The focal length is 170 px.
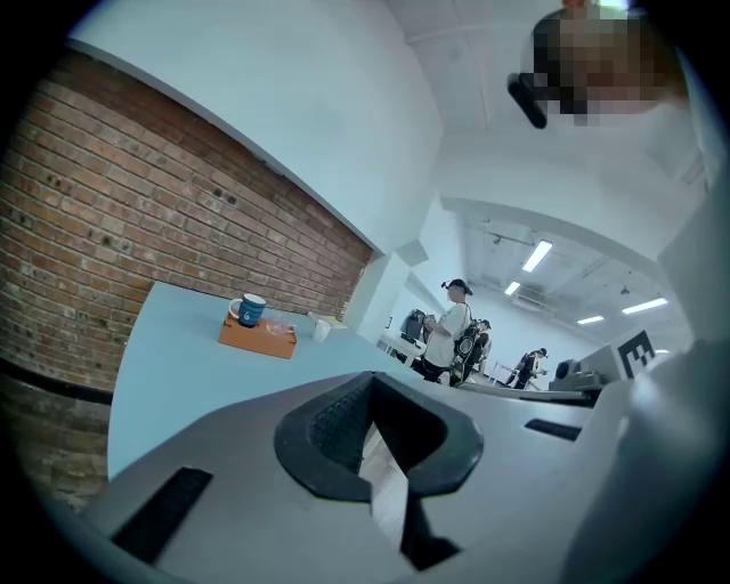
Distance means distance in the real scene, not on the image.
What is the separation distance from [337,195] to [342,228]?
0.956 ft

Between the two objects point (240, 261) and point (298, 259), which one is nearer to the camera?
point (240, 261)

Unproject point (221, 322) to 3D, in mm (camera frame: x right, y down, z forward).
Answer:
(-535, 115, 516)

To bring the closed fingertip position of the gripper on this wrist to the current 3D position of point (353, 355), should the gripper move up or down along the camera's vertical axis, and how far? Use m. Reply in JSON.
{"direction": "down", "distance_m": 0.273}

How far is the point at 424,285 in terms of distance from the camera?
7.320 feet

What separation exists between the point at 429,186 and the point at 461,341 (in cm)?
156.9

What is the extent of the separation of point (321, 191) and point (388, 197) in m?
0.56

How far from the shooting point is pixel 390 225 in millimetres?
1272

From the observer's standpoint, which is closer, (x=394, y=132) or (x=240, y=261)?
(x=240, y=261)

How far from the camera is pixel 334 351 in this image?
78.6 centimetres

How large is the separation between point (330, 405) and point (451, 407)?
53 millimetres

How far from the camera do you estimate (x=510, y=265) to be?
3.21 meters

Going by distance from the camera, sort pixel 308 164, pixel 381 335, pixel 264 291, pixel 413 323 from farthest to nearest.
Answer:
1. pixel 413 323
2. pixel 381 335
3. pixel 264 291
4. pixel 308 164

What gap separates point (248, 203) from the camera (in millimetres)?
643

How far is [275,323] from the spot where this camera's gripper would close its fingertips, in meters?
0.57

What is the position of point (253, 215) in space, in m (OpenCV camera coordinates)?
(-0.535, -0.356, 0.684)

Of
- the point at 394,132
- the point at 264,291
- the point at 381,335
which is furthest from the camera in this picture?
the point at 381,335

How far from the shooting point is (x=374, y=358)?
92.1cm

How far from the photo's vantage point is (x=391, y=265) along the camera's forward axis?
1.39 m

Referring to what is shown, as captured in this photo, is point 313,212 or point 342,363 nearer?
point 342,363

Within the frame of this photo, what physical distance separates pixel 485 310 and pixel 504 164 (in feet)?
15.44

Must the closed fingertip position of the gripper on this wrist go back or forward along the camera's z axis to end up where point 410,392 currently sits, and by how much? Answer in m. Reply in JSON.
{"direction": "back", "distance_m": 0.032}

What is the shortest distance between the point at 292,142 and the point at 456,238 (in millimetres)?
2990

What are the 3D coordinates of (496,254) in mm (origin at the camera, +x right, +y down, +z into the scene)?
(2759, -777, 3184)

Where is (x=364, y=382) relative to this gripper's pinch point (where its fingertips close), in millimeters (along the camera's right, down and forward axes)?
(-10, 1, -16)

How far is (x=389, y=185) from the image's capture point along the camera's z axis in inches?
43.43

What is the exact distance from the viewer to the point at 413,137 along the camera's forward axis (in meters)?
1.10
